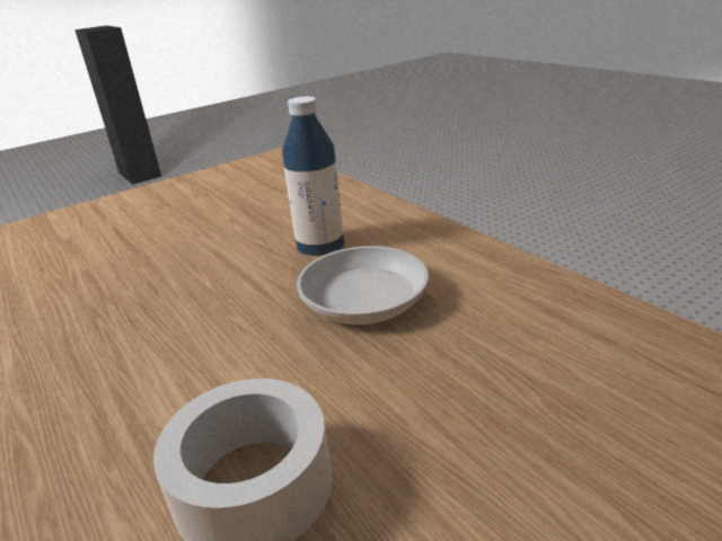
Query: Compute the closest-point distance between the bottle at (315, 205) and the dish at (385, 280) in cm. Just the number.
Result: 5
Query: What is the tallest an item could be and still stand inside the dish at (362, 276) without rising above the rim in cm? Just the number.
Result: 2
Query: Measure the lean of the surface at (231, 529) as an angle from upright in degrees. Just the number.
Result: 0
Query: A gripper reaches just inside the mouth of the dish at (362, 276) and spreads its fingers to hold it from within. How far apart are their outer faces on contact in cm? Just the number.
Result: 13
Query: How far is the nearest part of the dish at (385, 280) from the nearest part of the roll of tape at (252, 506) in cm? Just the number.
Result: 12
